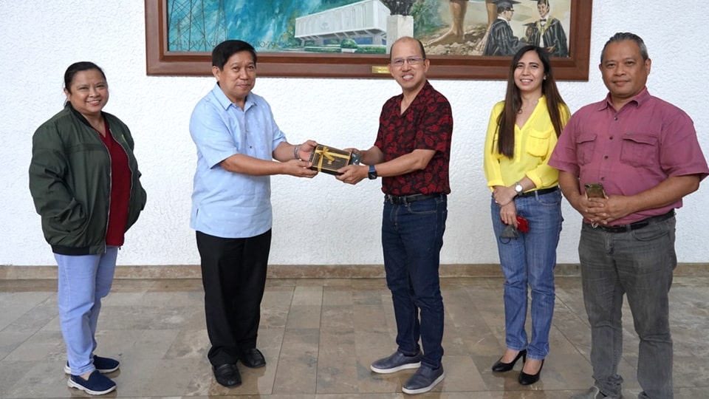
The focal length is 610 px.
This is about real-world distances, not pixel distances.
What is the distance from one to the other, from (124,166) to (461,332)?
2.03 m

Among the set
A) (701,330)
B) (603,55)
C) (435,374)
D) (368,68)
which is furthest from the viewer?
(368,68)

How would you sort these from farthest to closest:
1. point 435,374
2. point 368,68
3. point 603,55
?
1. point 368,68
2. point 435,374
3. point 603,55

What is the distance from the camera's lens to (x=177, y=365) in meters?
3.02

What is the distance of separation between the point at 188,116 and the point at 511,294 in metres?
2.70

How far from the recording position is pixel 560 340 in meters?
3.34

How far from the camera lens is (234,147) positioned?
2.71 m

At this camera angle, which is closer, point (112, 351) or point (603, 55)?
point (603, 55)

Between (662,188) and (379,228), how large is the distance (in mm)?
2542

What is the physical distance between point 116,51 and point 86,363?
2.44 m

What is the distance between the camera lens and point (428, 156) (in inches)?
103

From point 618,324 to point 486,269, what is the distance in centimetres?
207

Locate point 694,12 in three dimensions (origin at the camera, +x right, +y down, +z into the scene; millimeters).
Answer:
(2496, -1368, 4449)

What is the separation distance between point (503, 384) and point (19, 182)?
12.0ft

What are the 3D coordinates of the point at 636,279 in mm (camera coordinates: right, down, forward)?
(1085, 308, 2328)

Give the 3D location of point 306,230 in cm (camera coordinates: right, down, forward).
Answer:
(-36, 24, 456)

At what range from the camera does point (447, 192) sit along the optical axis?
273 centimetres

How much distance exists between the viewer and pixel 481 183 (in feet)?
15.0

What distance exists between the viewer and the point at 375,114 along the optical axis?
4.45 meters

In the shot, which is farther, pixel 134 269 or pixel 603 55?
pixel 134 269

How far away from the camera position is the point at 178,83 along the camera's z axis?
437 centimetres

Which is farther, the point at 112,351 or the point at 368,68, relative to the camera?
the point at 368,68

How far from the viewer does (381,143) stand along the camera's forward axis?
9.52 feet
